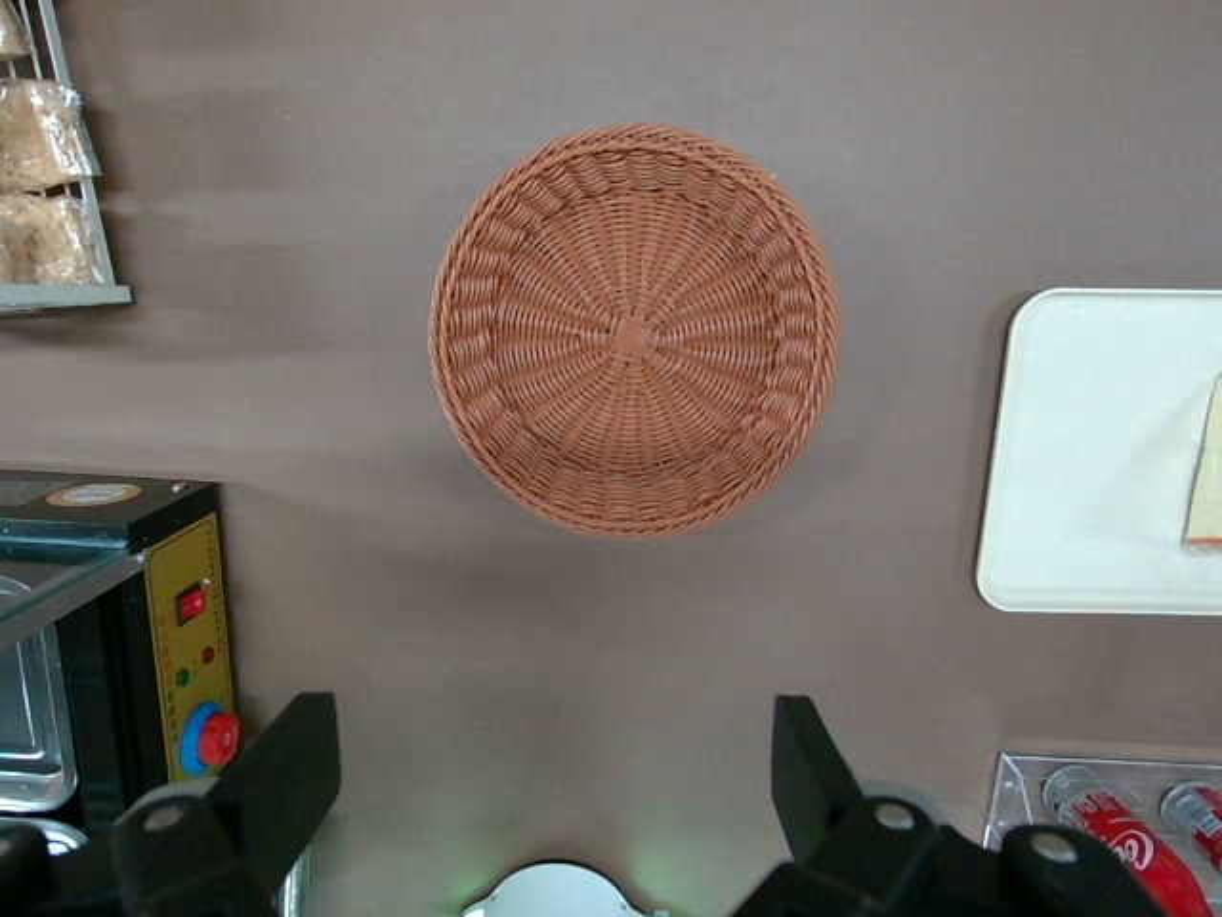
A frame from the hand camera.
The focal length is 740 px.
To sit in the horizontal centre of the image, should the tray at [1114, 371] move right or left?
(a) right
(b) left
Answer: b
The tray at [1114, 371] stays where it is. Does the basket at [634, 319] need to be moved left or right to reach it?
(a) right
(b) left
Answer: a
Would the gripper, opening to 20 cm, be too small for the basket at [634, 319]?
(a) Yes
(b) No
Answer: a
